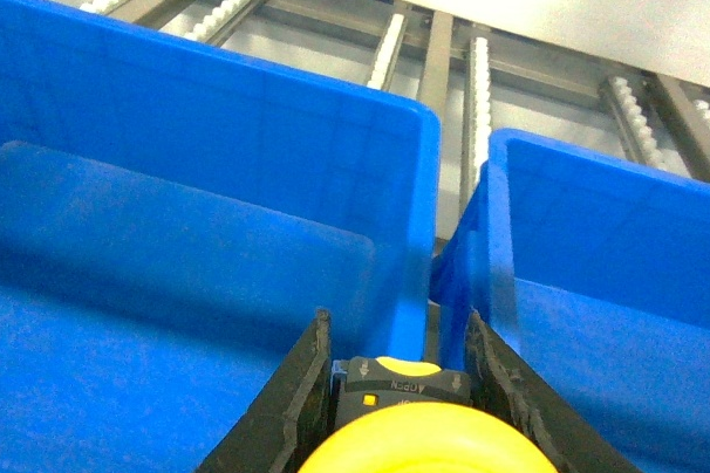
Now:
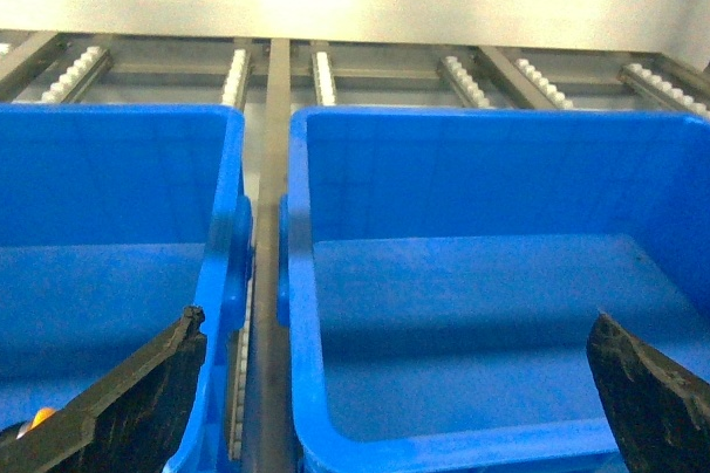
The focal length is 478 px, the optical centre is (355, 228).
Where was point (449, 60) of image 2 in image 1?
[617, 81]
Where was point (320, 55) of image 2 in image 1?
[480, 41]
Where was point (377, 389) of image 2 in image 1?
hidden
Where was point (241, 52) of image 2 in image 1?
[400, 17]
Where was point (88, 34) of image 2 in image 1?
out of view
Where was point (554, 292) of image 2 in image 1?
[704, 399]
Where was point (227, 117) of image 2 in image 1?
[424, 120]
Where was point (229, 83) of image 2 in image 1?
[383, 49]
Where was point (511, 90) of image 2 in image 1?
[684, 137]
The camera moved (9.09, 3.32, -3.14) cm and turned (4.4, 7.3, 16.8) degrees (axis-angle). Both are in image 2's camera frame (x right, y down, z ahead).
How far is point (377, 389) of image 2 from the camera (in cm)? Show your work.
Match in image 1: hidden, so can't triangulate
Depth ≈ 40.4 cm
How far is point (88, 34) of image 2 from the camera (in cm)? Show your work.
Match in image 1: out of view, so can't triangulate
Depth ≈ 95.2 cm
